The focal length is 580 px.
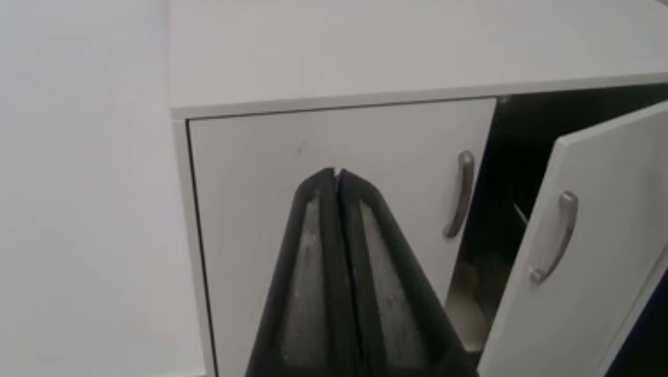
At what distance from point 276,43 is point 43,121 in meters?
0.367

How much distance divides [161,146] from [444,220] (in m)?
0.392

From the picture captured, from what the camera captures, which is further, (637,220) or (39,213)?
(39,213)

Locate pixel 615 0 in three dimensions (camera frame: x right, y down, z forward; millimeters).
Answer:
(306, -204, 658)

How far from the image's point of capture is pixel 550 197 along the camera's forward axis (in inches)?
18.77

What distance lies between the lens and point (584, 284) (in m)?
0.605

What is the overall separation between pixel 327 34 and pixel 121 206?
425 mm

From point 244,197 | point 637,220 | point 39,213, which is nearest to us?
point 244,197

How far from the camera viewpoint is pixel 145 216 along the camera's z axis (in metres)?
0.805

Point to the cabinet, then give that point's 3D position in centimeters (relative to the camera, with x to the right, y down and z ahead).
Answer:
(435,39), at (9.0, -13.2, 52.9)

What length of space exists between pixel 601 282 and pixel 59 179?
66.8 centimetres

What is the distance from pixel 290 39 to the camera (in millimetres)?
508

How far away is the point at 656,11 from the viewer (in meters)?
0.637

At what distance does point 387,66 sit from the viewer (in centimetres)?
47.5

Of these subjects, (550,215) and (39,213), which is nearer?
(550,215)

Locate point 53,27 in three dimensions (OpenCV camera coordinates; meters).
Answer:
(-0.317, -0.182, 0.634)

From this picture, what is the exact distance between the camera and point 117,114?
0.707 metres

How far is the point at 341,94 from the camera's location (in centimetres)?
42.9
